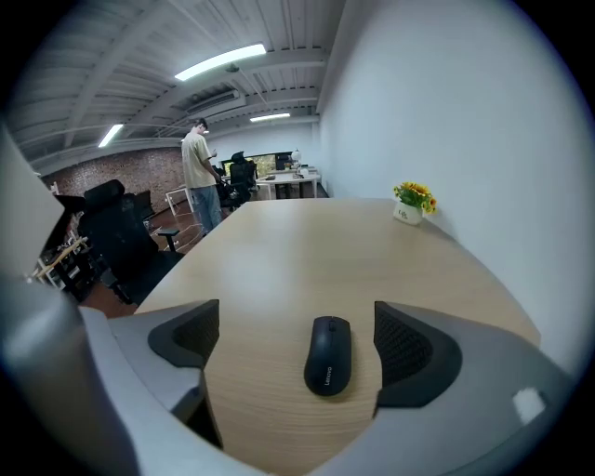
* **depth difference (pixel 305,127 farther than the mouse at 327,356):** 419 centimetres.
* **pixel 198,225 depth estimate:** 261 centimetres.
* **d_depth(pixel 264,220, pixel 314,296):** 35 centimetres.
